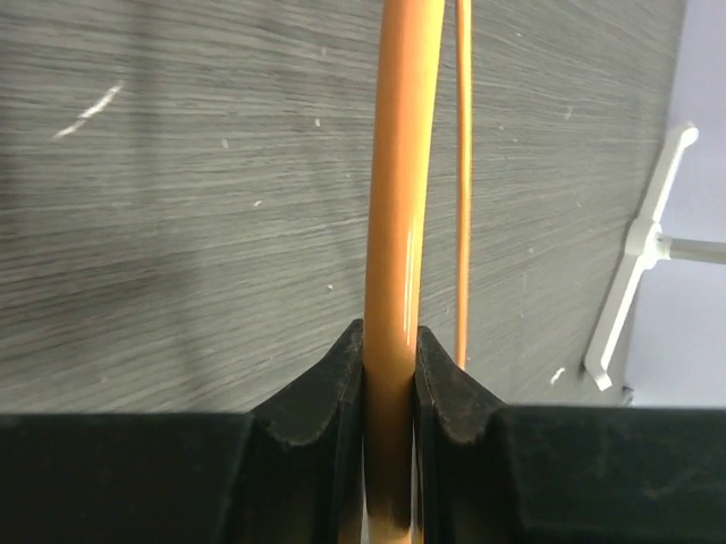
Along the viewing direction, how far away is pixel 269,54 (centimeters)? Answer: 17.6 cm
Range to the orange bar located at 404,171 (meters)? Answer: 0.092 m
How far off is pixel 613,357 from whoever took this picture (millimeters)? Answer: 634 mm
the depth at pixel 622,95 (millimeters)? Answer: 455 mm
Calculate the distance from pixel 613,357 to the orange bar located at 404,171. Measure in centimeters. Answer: 64.7 cm
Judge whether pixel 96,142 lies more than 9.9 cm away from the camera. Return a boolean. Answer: true
